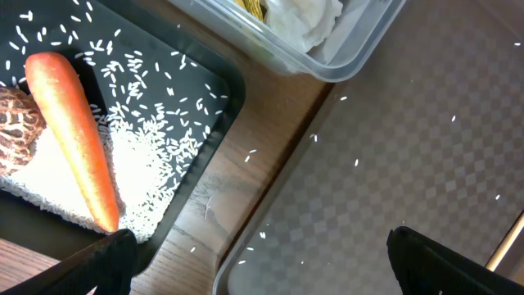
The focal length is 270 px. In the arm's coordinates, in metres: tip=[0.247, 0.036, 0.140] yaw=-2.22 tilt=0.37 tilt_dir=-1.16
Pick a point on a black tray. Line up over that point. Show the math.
Black tray: pixel (35, 229)
Where the gripper would land: (232, 163)
Error right in the image ~ -0.155 m
Error up in the image ~ -0.046 m
Image right, in the arm's axes = (cos(yaw), sin(yaw)) = (cos(-2.22), sin(-2.22)) = (-0.605, -0.797)
Image up, in the arm's axes = (-sin(yaw), cos(yaw)) = (0.797, -0.605)
Move = error right * image right + error up * image up = -0.155 * (-0.605, -0.797) + (-0.046) * (0.797, -0.605) = (0.057, 0.151) m
Goal = tip + move = (0.247, 0.036) + (0.057, 0.151) = (0.304, 0.187) m
Distance to move = sqrt(0.057**2 + 0.151**2) = 0.161 m
Lined up before moving (within 0.02 m)? 0.161 >= 0.02, so no
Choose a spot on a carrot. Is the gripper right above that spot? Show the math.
Carrot: pixel (55, 86)
Where the gripper would land: (232, 163)
Error right in the image ~ -0.125 m
Error up in the image ~ 0.063 m
Image right, in the arm's axes = (cos(yaw), sin(yaw)) = (cos(-2.22), sin(-2.22)) = (-0.605, -0.797)
Image up, in the arm's axes = (-sin(yaw), cos(yaw)) = (0.797, -0.605)
Move = error right * image right + error up * image up = -0.125 * (-0.605, -0.797) + 0.063 * (0.797, -0.605) = (0.126, 0.062) m
Goal = tip + move = (0.247, 0.036) + (0.126, 0.062) = (0.373, 0.098) m
Distance to move = sqrt(0.126**2 + 0.062**2) = 0.140 m
Lined up (within 0.02 m)? 0.140 >= 0.02, so no
